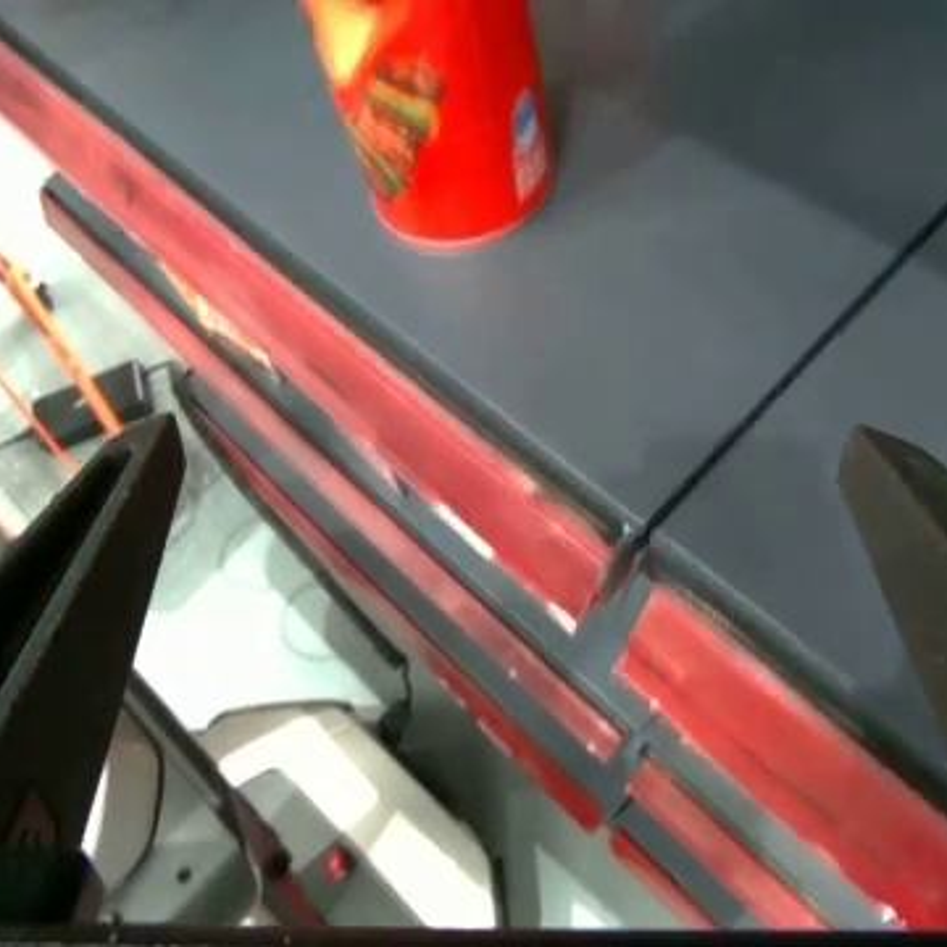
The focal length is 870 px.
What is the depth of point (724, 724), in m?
0.234
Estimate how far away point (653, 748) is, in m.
0.608
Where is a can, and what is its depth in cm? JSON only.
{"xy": [427, 61], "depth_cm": 22.3}
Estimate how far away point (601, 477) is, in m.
0.251
